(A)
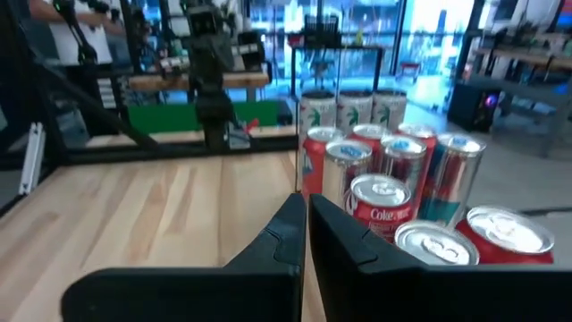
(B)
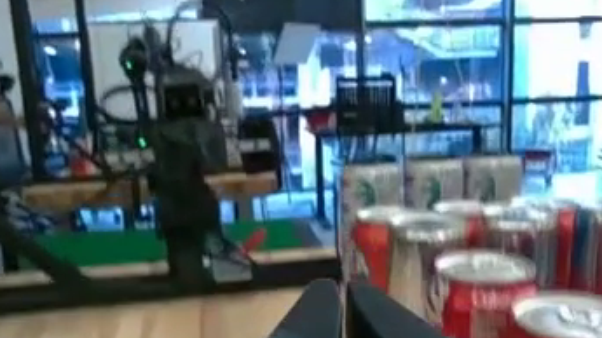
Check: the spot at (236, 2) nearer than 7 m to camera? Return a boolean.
true
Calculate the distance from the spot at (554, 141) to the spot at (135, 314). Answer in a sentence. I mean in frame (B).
The estimated distance from the spot at (135, 314) to the spot at (554, 141) is 4.45 m.
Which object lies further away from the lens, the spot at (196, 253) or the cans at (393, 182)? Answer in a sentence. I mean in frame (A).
Between the spot at (196, 253) and the cans at (393, 182), the object deeper in the scene is the spot at (196, 253).
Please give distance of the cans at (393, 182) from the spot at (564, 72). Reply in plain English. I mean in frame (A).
Straight-line distance, the cans at (393, 182) to the spot at (564, 72): 3.69 m.
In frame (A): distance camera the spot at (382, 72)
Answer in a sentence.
The camera is separated from the spot at (382, 72) by 4.42 m.
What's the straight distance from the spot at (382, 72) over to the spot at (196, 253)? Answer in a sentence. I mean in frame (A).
The segment joining the spot at (382, 72) and the spot at (196, 253) has a length of 4.55 m.
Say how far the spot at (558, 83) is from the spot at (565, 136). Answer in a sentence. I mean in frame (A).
The spot at (558, 83) and the spot at (565, 136) sit about 0.54 m from each other.
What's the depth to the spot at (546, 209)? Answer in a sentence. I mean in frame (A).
Relative to the camera, the spot at (546, 209) sits at a depth of 1.89 m.
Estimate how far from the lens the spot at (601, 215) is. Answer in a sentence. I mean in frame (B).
The estimated depth of the spot at (601, 215) from the camera is 0.39 m.
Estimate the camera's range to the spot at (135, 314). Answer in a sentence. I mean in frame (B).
In camera coordinates, the spot at (135, 314) has a depth of 0.72 m.
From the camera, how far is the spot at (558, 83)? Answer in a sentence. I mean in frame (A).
From the lens, the spot at (558, 83) is about 2.88 m away.
